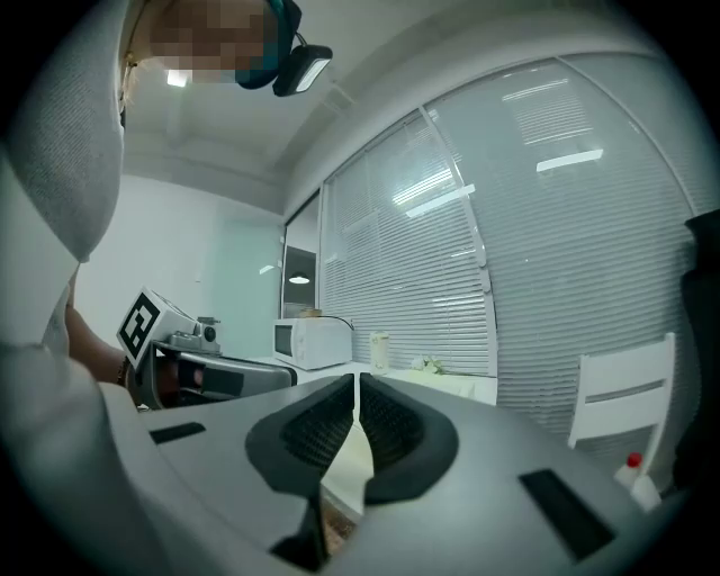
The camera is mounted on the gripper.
Q: Estimate the distance from the camera to the point at x=302, y=388. Give it in feet. Leave out the unit.
A: 0.3
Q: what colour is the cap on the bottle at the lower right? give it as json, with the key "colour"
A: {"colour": "red"}
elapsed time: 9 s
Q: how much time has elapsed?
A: 9 s
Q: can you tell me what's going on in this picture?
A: it's a fisheye view from a gripper with dark ribbed fingers in a white room with blinds over glass panels, with a person on the left holding another device that has a black and white marker on it.
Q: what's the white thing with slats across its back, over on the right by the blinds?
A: a white chair
